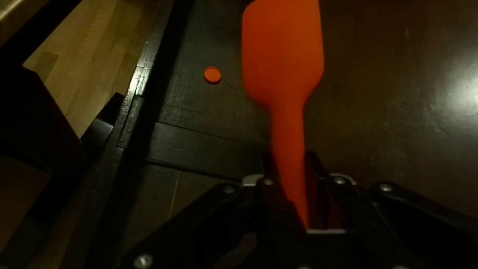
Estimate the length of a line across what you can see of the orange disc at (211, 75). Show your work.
True size ≈ 3.4 cm
Edge pixels: (203, 75), (221, 75)
Apparent size = 221 - 203 = 18 px
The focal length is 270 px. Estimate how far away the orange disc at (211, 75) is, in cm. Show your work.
Distance = focal length × true size / apparent size = 270 × 3.4 / 18 = 51.0 cm
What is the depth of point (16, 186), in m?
0.921
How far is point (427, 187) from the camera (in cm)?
25.6
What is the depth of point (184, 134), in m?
0.447
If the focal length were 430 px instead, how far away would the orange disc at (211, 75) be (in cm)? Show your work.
Distance = focal length × true size / apparent size = 430 × 3.4 / 18 = 81.2 cm
